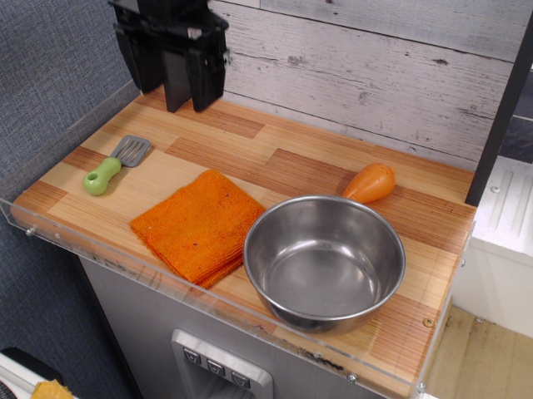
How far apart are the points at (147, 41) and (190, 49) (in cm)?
4.9
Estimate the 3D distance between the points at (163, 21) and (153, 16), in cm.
0.9
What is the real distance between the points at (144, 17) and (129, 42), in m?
0.03
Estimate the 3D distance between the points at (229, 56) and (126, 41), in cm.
8.1
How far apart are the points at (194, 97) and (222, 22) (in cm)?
5.9
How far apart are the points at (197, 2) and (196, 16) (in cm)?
2.1
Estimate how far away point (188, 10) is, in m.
0.34
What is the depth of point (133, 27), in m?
0.37
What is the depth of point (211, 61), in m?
0.34
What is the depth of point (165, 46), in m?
0.36
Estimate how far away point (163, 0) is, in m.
0.32
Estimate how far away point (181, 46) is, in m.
0.35
